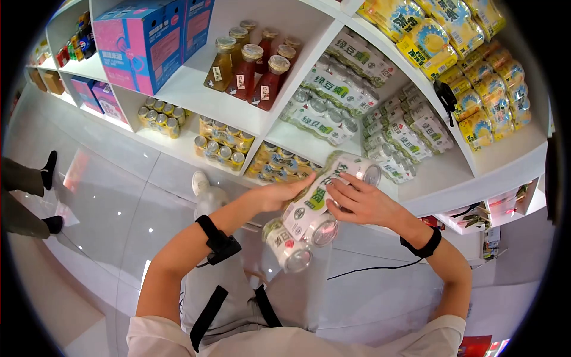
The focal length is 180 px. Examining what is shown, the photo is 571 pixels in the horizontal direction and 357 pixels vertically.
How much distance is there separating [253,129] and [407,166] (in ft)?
2.117

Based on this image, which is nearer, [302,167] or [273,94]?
[273,94]

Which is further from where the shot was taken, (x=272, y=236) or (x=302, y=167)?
(x=302, y=167)

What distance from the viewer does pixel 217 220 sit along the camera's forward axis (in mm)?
287

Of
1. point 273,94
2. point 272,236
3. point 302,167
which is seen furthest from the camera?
point 302,167

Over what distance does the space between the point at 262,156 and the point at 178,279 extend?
0.551 m

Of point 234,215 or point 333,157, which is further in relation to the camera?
point 333,157

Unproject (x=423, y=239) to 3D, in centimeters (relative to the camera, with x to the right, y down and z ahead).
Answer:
(25.5, 10.7, 24.0)

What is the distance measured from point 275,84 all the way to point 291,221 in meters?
0.412

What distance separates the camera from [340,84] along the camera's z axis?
46.7 cm

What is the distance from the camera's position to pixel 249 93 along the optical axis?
0.536 meters

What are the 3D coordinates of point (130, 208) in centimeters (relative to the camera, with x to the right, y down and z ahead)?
(-83.2, 16.1, 74.8)

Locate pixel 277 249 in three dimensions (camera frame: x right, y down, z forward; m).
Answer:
(-0.005, 0.123, 0.307)

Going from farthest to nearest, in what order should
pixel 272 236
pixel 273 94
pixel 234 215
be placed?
pixel 273 94 → pixel 272 236 → pixel 234 215

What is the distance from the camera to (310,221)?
0.304 m

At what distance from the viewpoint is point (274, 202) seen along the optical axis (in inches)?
13.87

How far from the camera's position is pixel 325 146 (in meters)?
0.628

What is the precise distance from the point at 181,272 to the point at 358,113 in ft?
2.072

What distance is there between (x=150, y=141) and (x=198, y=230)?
0.860m

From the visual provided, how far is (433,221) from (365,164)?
1579 mm

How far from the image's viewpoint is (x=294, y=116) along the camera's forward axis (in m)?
0.563

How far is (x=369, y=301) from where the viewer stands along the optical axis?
123.8 centimetres

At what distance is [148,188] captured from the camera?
2.751 feet
